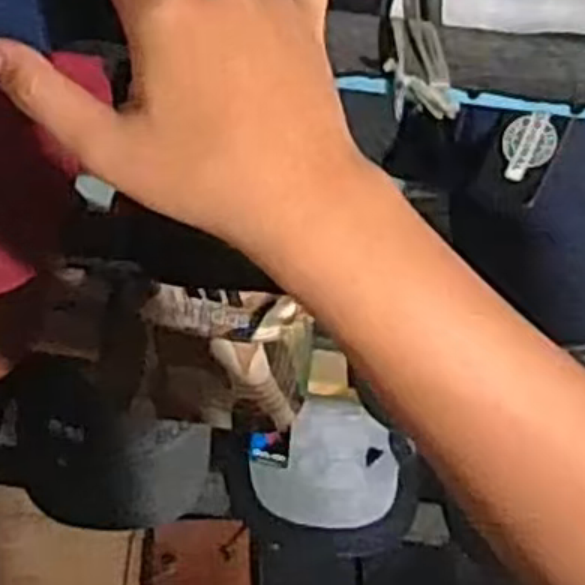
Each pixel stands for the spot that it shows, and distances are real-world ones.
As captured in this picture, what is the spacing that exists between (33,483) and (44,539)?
24.6 cm

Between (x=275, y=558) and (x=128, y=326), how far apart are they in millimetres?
453

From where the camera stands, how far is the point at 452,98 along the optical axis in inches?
16.92

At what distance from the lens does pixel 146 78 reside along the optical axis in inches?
13.99

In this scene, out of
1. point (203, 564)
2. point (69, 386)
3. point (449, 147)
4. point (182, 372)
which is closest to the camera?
point (449, 147)

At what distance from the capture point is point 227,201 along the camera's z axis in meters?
0.36

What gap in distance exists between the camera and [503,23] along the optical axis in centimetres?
85.5

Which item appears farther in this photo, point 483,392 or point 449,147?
point 449,147

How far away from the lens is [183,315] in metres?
0.70

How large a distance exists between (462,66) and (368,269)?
129 mm

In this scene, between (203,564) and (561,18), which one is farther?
(203,564)

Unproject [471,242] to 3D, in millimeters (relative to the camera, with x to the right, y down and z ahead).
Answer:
(108, -31, 606)

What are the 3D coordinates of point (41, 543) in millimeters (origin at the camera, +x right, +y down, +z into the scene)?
(-284, 284, 1065)

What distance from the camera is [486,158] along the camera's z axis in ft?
1.88

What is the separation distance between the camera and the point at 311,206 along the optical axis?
1.161 feet

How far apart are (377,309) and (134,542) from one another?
0.79 metres

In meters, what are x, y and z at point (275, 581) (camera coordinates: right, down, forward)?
(-0.020, 0.319, 1.068)

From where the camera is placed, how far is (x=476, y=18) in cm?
84.7

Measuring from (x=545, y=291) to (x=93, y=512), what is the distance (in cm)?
46.0

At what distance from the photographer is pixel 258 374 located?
69.3cm

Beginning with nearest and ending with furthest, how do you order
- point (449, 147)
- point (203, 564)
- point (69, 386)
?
point (449, 147), point (69, 386), point (203, 564)

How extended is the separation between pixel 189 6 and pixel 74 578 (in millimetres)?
843

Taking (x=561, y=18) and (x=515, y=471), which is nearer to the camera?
(x=515, y=471)
